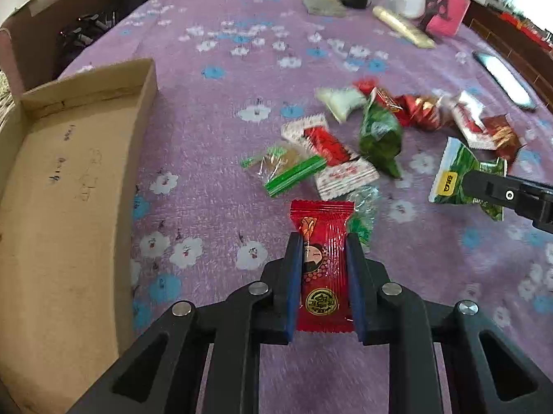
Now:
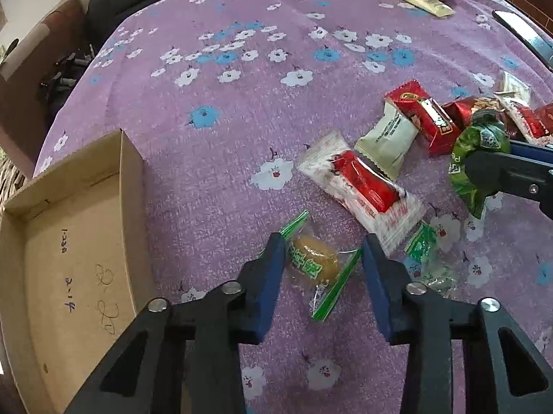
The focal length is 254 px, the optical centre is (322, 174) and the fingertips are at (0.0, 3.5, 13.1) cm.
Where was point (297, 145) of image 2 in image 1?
[277, 100]
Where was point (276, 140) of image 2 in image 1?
[263, 95]
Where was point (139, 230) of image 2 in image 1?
[141, 131]
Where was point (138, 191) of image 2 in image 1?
[148, 107]
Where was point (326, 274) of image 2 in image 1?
[287, 157]
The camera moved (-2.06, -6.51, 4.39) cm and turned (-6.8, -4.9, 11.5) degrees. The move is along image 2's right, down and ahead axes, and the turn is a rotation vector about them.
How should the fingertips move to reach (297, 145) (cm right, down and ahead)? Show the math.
Same point in image 1: (277, 100)
Lens distortion: small
Without the rotation = (277, 100) rotated by (6.8, 4.9, -11.5) degrees = (280, 76)
Shift in y = 76 - 145 = -69 px
Pixels from centre = 76 - 174 = -98 px
Depth = (focal length × move down - pixels from centre × move ahead) / shift = (254 × (-6.51) - (-98) × 4.39) / (-69) = (-1653.54 - (-430.22)) / (-69) = -1223.32 / (-69) = 17.7 cm
Right of the camera = (x - centre x) × depth / focal length = (297 - 322) × 17.7 / 254 = -1.7 cm
Down from the camera = (y - centre y) × depth / focal length = (145 - 174) × 17.7 / 254 = -2.0 cm
Offset = (right, down, depth) - fingertips = (-1.7, -2.0, 17.7) - (0.0, 3.5, 13.1) = (-1.7, -5.5, 4.6) cm
Would the fingertips close on that exact spot? no
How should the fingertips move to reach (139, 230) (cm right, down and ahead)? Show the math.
Same point in image 1: (141, 131)
Lens distortion: too large to triangulate
Estimated depth ≈ 12.3 cm
Right of the camera ≈ -11.2 cm
Down from the camera ≈ 3.4 cm
Offset = (right, down, depth) - fingertips = (-11.2, 3.4, 12.3) - (0.0, 3.5, 13.1) = (-11.2, -0.1, -0.8) cm
Would the fingertips close on that exact spot? no
